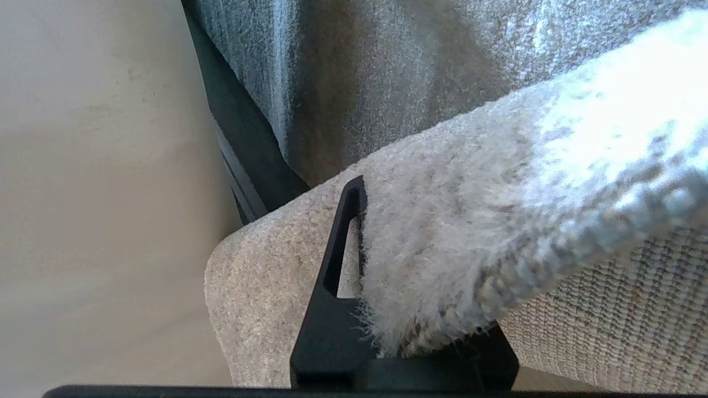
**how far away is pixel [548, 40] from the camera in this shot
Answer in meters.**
Depth: 0.151 m.

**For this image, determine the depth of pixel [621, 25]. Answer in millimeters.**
The camera is 123 mm from pixel [621, 25].

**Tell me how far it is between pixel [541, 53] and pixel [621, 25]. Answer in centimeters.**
It comes to 3.4 cm.

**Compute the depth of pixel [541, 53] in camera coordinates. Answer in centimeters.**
I'd say 15.5 cm.

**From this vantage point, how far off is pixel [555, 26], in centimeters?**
That's 14.4 cm.

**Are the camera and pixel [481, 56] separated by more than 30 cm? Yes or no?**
no

